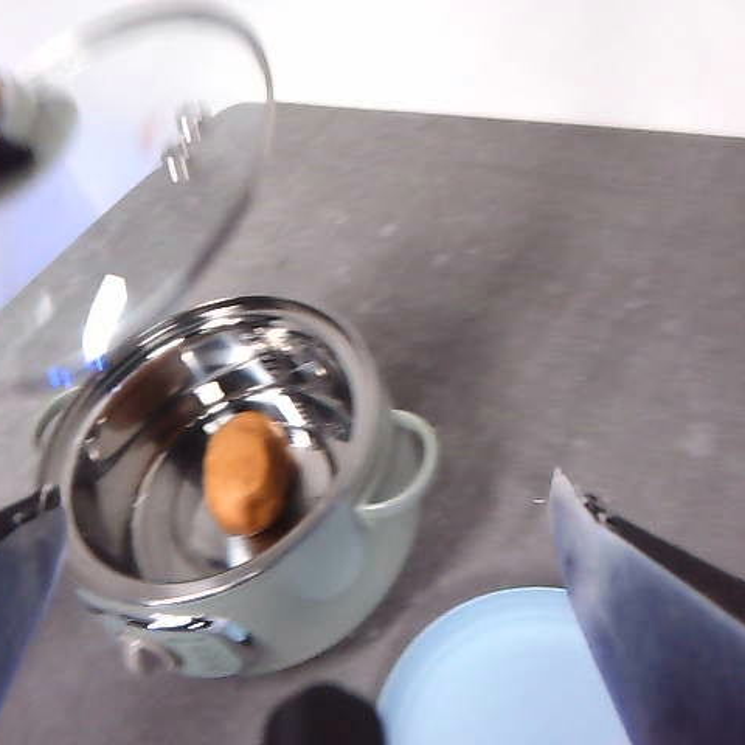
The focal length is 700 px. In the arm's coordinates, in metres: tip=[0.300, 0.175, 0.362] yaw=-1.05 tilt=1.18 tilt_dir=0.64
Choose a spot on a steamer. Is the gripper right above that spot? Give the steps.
Steamer: pixel (225, 497)
Spot straight below the gripper: below the picture
Gap right in the picture ≈ -0.123 m
Gap up in the picture ≈ 0.185 m
Picture right, in the arm's axes = (cos(yaw), sin(yaw)) = (cos(-1.05), sin(-1.05)) = (0.498, -0.867)
Picture up, in the arm's axes = (-sin(yaw), cos(yaw)) = (0.867, 0.498)
Move = gap right * picture right + gap up * picture up = -0.123 * (0.498, -0.867) + 0.185 * (0.867, 0.498) = (0.099, 0.199) m
Goal = tip + move = (0.300, 0.175) + (0.099, 0.199) = (0.399, 0.374) m
Distance to move = sqrt(0.099^2 + 0.199^2) = 0.222 m
Lined up (within 0.02 m)? 0.222 >= 0.02, so no
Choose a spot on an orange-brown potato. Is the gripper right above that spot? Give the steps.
Orange-brown potato: pixel (249, 471)
Spot straight below the gripper: below the picture
Gap right in the picture ≈ -0.107 m
Gap up in the picture ≈ 0.200 m
Picture right, in the arm's axes = (cos(yaw), sin(yaw)) = (cos(-1.05), sin(-1.05)) = (0.498, -0.867)
Picture up, in the arm's axes = (-sin(yaw), cos(yaw)) = (0.867, 0.498)
Move = gap right * picture right + gap up * picture up = -0.107 * (0.498, -0.867) + 0.200 * (0.867, 0.498) = (0.120, 0.192) m
Goal = tip + move = (0.300, 0.175) + (0.120, 0.192) = (0.420, 0.367) m
Distance to move = sqrt(0.120^2 + 0.192^2) = 0.226 m
Lined up (within 0.02 m)? 0.226 >= 0.02, so no
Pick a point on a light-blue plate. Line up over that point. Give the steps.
Light-blue plate: pixel (503, 674)
Spot straight below the gripper: below the picture
Gap right in the picture ≈ 0.028 m
Gap up in the picture ≈ 0.096 m
Picture right, in the arm's axes = (cos(yaw), sin(yaw)) = (cos(-1.05), sin(-1.05)) = (0.498, -0.867)
Picture up, in the arm's axes = (-sin(yaw), cos(yaw)) = (0.867, 0.498)
Move = gap right * picture right + gap up * picture up = 0.028 * (0.498, -0.867) + 0.096 * (0.867, 0.498) = (0.097, 0.024) m
Goal = tip + move = (0.300, 0.175) + (0.097, 0.024) = (0.397, 0.199) m
Distance to move = sqrt(0.097^2 + 0.024^2) = 0.100 m
Lined up already (within 0.02 m)? 0.100 >= 0.02, so no
